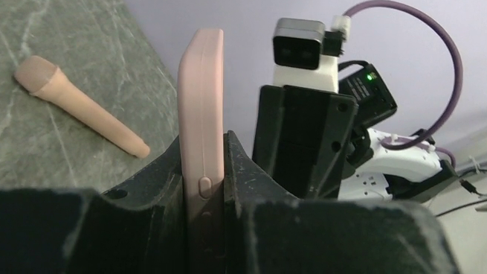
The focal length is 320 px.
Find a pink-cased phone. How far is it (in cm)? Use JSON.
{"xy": [200, 76], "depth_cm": 8.6}
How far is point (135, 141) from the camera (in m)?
0.523
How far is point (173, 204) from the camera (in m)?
0.078
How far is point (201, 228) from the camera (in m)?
0.093
